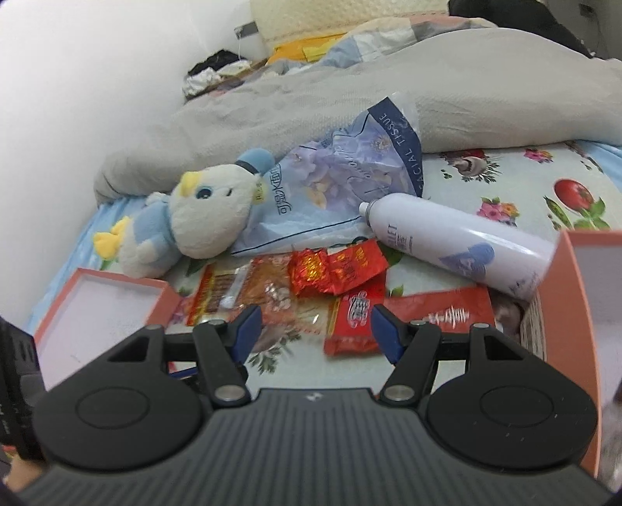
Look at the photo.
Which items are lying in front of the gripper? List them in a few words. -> Plush duck, plastic packet, white bottle, snack wrappers, pink box parts
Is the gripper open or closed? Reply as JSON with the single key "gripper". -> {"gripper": "open"}
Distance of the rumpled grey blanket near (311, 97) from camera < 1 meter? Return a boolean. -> True
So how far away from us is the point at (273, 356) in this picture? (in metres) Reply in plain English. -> By my estimate, the point at (273, 356) is 0.259 meters from the camera.
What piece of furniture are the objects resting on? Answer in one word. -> Bed
